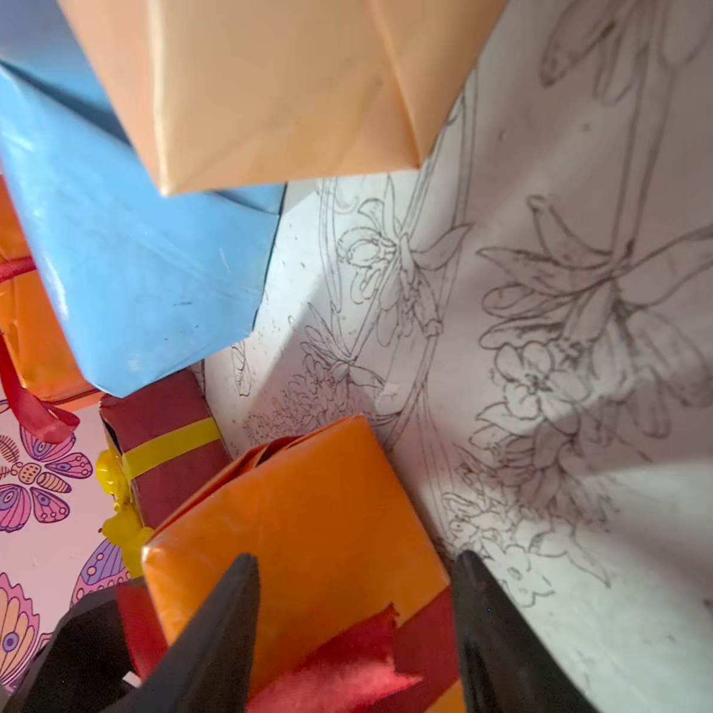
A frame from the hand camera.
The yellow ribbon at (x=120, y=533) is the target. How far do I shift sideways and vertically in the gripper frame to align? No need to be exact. 19 cm left, 18 cm down.
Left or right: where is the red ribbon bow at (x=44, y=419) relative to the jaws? Left.
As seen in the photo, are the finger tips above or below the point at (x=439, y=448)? Below.
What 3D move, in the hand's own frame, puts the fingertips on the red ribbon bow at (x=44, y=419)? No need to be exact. 23 cm left, 9 cm down, 18 cm forward.
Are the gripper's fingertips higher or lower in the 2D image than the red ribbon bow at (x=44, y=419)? Lower.
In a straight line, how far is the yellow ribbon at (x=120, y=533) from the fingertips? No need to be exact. 30 cm.
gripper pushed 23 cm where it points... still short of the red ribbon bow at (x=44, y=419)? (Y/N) N.
